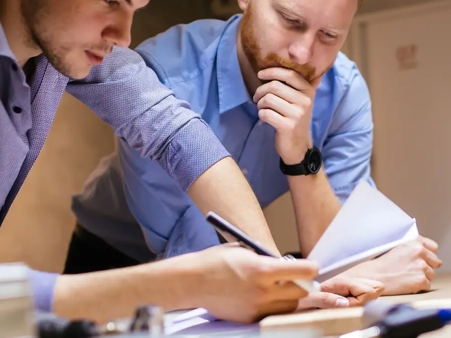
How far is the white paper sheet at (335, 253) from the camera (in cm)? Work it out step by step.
Endpoints: (167, 322), (419, 235)
True span ≈ 35.2 cm
Apparent span = √((419 - 167)² + (322 - 235)²) = 267 px
Focal length ≈ 780 px
Distance from the camera = focal length × true span / apparent span = 780 × 35.2 / 267 = 102.8 cm
